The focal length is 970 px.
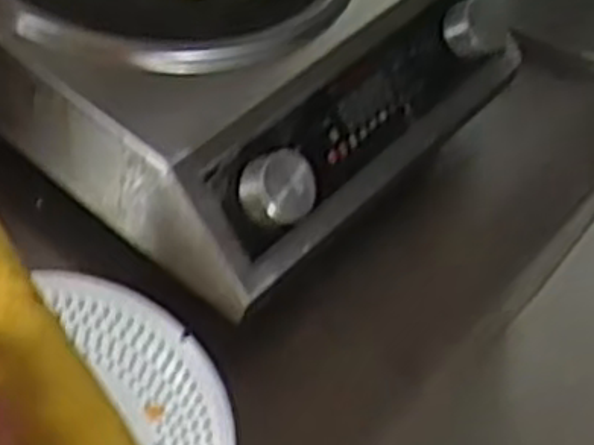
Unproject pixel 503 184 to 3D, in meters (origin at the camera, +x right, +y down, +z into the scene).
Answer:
(0.200, -0.039, 1.075)

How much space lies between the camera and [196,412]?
551 mm

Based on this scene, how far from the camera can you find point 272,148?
576 millimetres

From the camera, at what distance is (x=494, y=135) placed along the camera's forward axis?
1071mm

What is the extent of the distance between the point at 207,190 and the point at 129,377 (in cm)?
11.9

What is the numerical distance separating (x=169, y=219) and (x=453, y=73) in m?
0.243

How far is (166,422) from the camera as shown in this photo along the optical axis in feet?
1.803

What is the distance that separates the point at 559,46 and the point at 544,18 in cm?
3.5

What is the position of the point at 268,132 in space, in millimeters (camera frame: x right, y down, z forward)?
(-18, -52, 580)

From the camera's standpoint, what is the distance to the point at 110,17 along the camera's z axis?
0.663 metres

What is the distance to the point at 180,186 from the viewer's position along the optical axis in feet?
1.776

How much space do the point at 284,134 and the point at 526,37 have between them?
471 millimetres

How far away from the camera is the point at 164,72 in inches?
24.90

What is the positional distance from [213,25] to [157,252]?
0.172 meters

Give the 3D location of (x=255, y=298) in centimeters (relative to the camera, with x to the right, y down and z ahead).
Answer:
(-2.4, 4.3, 55.9)

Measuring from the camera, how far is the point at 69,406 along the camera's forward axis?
363mm

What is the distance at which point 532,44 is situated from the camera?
992mm
